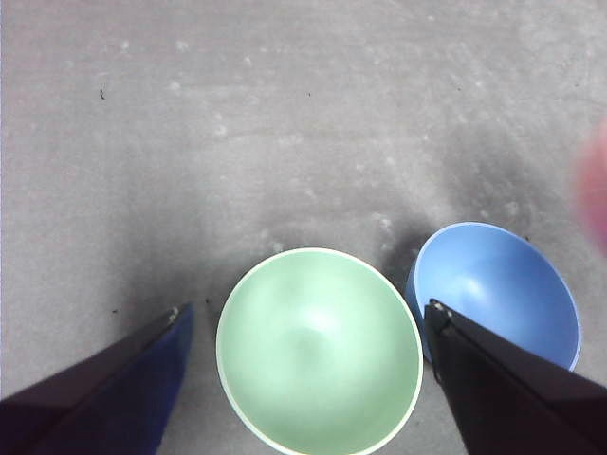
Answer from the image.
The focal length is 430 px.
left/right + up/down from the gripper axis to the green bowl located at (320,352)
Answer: right: 0.8 centimeters, down: 15.9 centimeters
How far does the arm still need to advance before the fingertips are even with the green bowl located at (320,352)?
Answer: 19.6 centimeters
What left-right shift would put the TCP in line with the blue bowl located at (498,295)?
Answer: right: 18.2 centimeters
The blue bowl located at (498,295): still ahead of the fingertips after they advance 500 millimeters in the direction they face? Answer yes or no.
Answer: no
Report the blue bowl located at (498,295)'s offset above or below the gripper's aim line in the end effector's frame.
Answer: down: 13.6 centimeters
